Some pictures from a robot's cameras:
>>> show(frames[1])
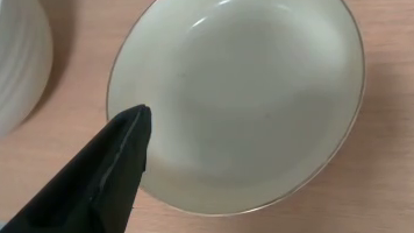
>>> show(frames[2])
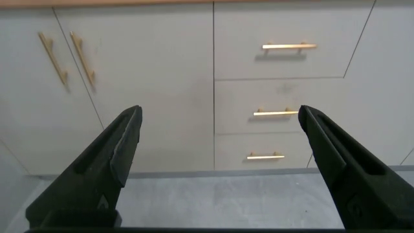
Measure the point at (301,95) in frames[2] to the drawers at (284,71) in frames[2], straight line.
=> The point at (301,95) in frames[2] and the drawers at (284,71) in frames[2] are 111 mm apart.
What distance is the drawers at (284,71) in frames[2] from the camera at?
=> Looking through the camera, the drawers at (284,71) in frames[2] is about 602 mm away.
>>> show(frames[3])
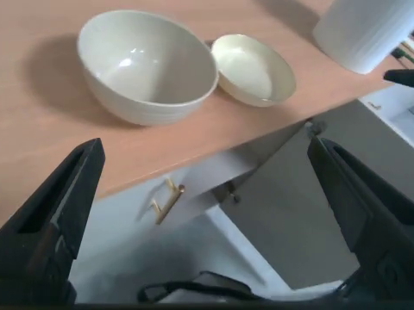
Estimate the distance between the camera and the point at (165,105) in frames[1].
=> Along the camera's viewing axis, the point at (165,105) in frames[1] is 272 mm out.
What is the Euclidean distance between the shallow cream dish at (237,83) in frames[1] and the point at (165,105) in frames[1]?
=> The shallow cream dish at (237,83) in frames[1] and the point at (165,105) in frames[1] sit about 54 mm from each other.
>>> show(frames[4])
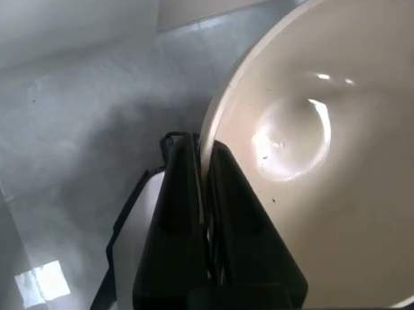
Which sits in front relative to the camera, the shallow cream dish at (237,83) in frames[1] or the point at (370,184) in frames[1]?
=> The nearer to the camera, of the shallow cream dish at (237,83) in frames[1] and the point at (370,184) in frames[1], is the point at (370,184) in frames[1].
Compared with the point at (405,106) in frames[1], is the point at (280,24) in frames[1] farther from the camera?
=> Yes.
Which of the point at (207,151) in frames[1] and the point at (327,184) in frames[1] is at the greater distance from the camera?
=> Looking at the point at (207,151) in frames[1] and the point at (327,184) in frames[1], the one further back is the point at (207,151) in frames[1].
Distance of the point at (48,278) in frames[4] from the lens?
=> The distance from the camera to the point at (48,278) in frames[4] is 703 mm.
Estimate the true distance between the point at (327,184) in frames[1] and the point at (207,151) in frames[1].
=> Straight-line distance, the point at (327,184) in frames[1] to the point at (207,151) in frames[1]: 78 mm.
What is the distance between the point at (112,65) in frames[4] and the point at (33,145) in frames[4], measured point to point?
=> The distance separating the point at (112,65) in frames[4] and the point at (33,145) in frames[4] is roughly 257 mm.
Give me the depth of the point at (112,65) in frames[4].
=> The point at (112,65) in frames[4] is at a depth of 639 mm.
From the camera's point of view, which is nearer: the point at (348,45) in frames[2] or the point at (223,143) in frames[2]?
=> Between the point at (348,45) in frames[2] and the point at (223,143) in frames[2], the one closer to the camera is the point at (348,45) in frames[2].
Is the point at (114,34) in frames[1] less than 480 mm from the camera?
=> Yes.
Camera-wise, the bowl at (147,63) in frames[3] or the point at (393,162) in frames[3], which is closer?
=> Comparing the bowl at (147,63) in frames[3] and the point at (393,162) in frames[3], the smaller distance from the camera belongs to the bowl at (147,63) in frames[3].
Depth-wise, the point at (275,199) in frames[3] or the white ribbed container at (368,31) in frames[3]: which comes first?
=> Of the point at (275,199) in frames[3] and the white ribbed container at (368,31) in frames[3], the lower depth value goes to the white ribbed container at (368,31) in frames[3].
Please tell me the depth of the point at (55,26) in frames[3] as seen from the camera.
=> The distance between the lens and the point at (55,26) in frames[3] is 346 mm.
